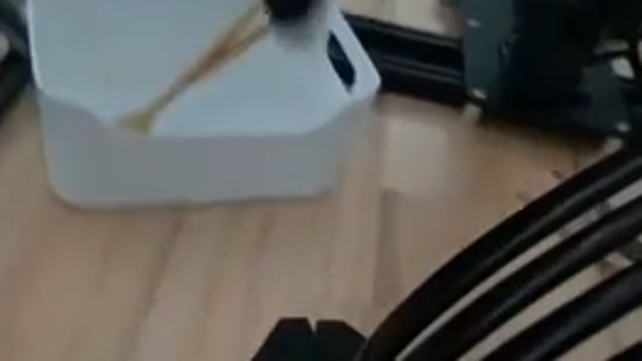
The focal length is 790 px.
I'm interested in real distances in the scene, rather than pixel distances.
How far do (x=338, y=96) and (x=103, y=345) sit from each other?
0.23 meters

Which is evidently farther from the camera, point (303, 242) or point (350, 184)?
point (350, 184)

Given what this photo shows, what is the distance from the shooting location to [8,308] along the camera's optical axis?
38.4 centimetres

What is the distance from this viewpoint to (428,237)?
1.615 ft

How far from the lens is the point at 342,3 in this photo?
68.9 cm

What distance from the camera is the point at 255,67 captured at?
1.694 ft

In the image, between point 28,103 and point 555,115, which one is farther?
point 555,115

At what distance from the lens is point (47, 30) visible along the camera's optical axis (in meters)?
0.47

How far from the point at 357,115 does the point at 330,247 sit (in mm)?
78

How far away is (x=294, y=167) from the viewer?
47.0 cm

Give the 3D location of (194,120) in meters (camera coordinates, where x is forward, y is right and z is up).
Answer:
(0.503, -0.082, 0.038)

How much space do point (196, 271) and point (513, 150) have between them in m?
0.27

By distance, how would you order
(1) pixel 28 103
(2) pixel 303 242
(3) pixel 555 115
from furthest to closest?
1. (3) pixel 555 115
2. (1) pixel 28 103
3. (2) pixel 303 242

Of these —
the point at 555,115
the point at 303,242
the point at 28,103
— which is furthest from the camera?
the point at 555,115

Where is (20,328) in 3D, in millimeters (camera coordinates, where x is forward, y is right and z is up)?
(376, -149, -73)

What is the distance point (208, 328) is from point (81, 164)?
0.12 meters

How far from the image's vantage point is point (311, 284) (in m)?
0.44

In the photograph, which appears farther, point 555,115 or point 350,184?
point 555,115

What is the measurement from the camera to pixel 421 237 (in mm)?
491

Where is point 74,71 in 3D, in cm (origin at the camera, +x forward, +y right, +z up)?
(49.4, -15.7, 6.9)

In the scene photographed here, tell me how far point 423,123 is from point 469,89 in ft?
0.15

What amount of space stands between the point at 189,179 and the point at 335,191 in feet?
0.33

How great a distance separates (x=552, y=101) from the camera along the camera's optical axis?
1.971 feet
